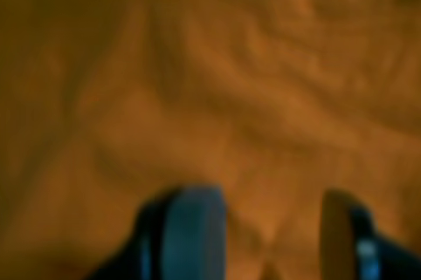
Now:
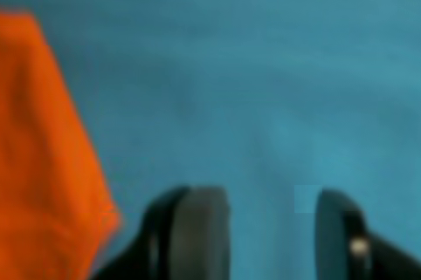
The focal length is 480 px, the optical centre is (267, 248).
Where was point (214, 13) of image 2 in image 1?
out of view
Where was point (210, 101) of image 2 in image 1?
out of view
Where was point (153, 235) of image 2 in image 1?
on the gripper
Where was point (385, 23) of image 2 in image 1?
out of view
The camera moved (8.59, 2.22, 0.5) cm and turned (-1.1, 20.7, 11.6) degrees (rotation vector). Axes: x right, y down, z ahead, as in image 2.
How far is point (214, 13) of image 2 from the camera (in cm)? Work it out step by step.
In image 1: out of view, so can't triangulate
Estimated depth: about 23.8 cm
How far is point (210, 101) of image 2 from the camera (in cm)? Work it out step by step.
In image 1: out of view, so can't triangulate
Estimated depth: about 23.0 cm
